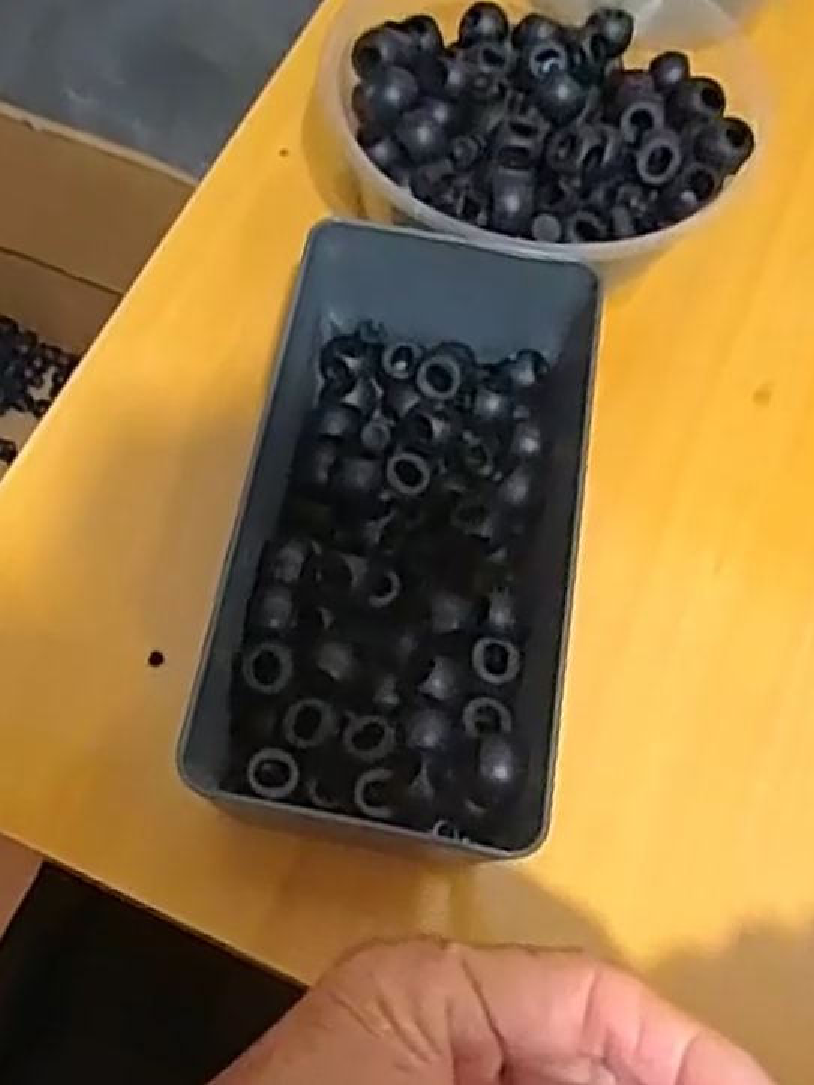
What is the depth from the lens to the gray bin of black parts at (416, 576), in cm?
34.2
